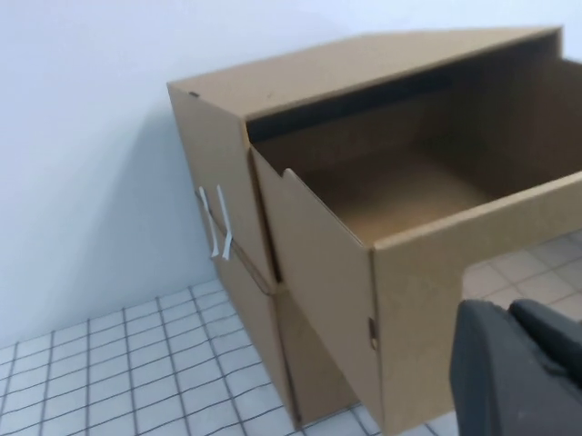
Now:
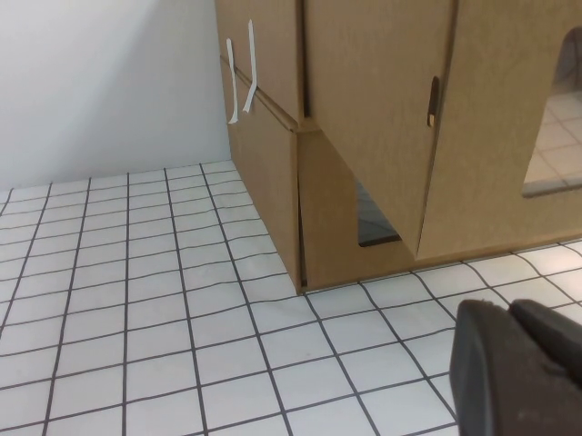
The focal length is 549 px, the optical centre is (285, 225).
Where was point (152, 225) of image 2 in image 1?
[153, 367]
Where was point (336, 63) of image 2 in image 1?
[294, 256]
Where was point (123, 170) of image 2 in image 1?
[118, 306]
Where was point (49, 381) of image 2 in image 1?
out of view
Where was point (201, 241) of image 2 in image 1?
[200, 379]
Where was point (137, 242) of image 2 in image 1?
[141, 389]
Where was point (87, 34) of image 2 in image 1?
[71, 197]
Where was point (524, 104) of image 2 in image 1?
[443, 322]
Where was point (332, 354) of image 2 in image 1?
out of view
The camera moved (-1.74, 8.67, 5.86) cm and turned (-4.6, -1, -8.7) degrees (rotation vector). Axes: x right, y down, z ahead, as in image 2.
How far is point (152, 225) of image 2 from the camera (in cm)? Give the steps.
Match in image 1: (153, 367)
Lens distortion: small
With the camera's turn undone = (153, 367) rotated by (4.6, 1, 8.7) degrees = (149, 300)
Parallax in y = 300 - 225 = 75 px
Pixels from centre = 300 - 225 = 75 px
Depth = (focal length * move down - pixels from centre * move ahead) / parallax = (549 * 8.67 - 75 * 5.86) / 75 = (4759.83 - 439.5) / 75 = 4320.33 / 75 = 57.6 cm
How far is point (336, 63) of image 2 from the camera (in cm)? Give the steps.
Match in image 1: (294, 256)
Lens distortion: small
With the camera's turn undone = (294, 256) rotated by (4.6, 1, 8.7) degrees = (302, 214)
Parallax in y = 214 - 63 = 151 px
Pixels from centre = 214 - 225 = -11 px
Depth = (focal length * move down - pixels from centre * move ahead) / parallax = (549 * 8.67 - (-11) * 5.86) / 151 = (4759.83 - (-64.46)) / 151 = 4824.29 / 151 = 31.9 cm
